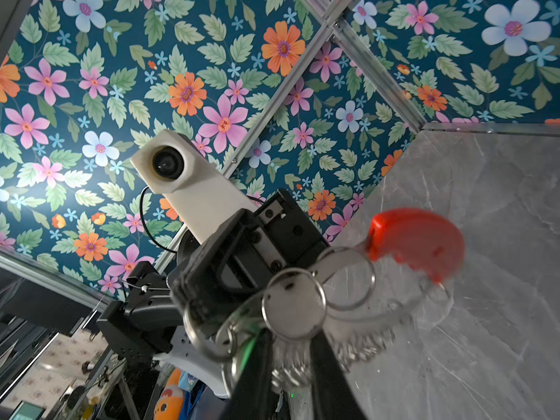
Work out how far the spot at 324,173 is from the camera's viewpoint. (Unit: inches) No need to be exact.
30 inches
Work out how far the spot at 357,147 is from the camera's viewpoint. (Unit: inches) No need to be exact.
29 inches
Work out how far the spot at 24,230 is from the camera's viewpoint. (Unit: inches) No need to be exact.
28 inches
Work out how far the spot at 348,104 is from the camera's viewpoint. (Unit: inches) No need to be exact.
27 inches
Work out how far the spot at 495,366 is from the camera's viewpoint. (Unit: inches) No need to be exact.
12 inches
Work out how far the spot at 128,349 is from the camera's viewpoint. (Unit: inches) No need to be exact.
14 inches
The spot at 24,230 from the spot at 324,173, distance? (Unit: inches) No need to be exact.
35 inches
